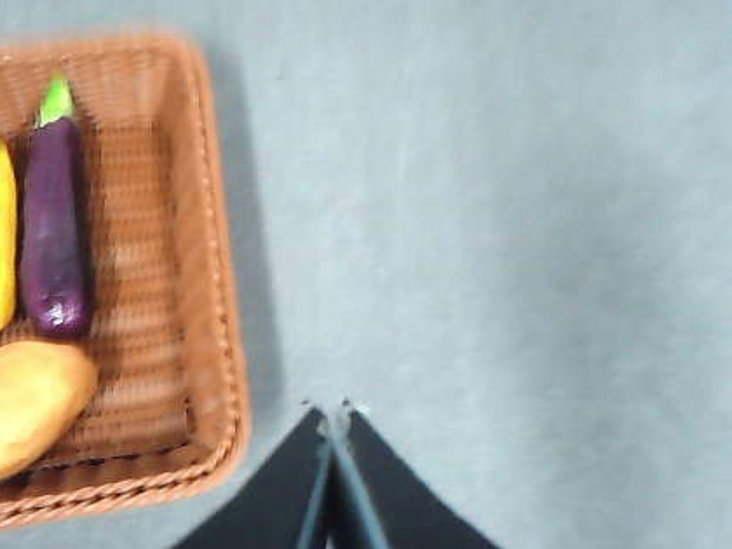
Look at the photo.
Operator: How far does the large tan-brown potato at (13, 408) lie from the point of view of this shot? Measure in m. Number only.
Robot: 0.397
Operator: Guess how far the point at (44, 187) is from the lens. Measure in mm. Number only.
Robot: 468
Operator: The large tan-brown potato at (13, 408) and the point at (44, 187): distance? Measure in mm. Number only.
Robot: 141
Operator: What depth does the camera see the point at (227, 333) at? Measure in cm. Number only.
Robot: 42.9
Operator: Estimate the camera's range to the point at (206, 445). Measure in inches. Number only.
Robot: 16.9
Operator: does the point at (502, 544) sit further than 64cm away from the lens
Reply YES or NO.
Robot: NO
